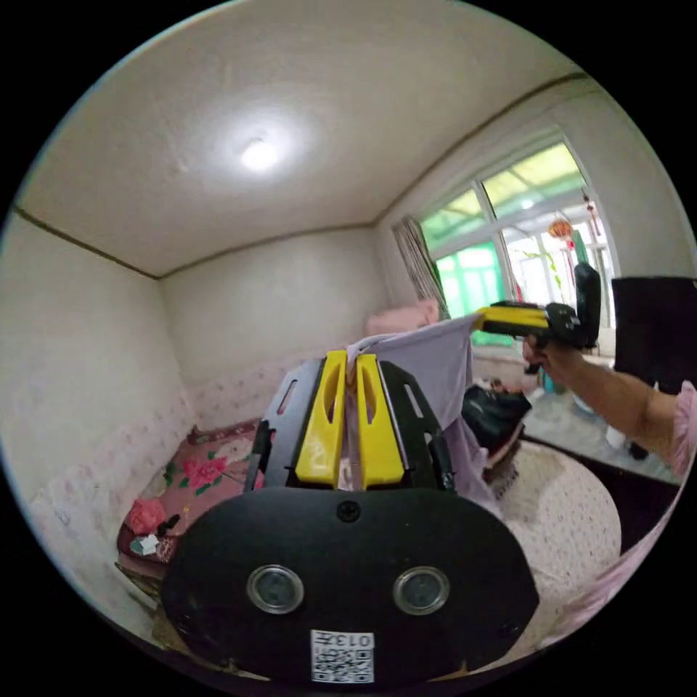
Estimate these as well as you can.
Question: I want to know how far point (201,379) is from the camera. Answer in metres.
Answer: 2.551 m

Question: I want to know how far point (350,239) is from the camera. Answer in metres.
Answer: 2.925 m

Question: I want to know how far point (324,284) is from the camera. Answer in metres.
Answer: 2.911 m

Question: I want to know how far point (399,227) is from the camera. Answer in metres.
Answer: 2.488 m

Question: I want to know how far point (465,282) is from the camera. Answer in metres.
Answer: 2.131 m

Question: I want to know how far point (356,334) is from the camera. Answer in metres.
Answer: 3.095 m

